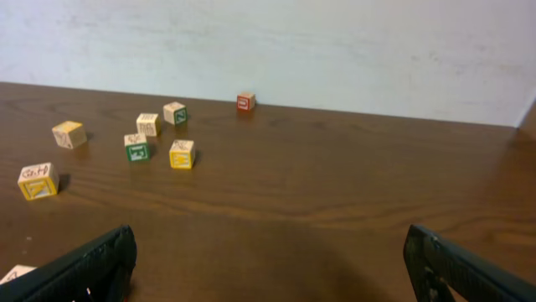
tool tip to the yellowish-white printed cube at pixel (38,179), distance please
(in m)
Approximately 0.346 metres.

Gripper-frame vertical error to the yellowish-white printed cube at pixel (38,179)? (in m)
Down: 0.091 metres.

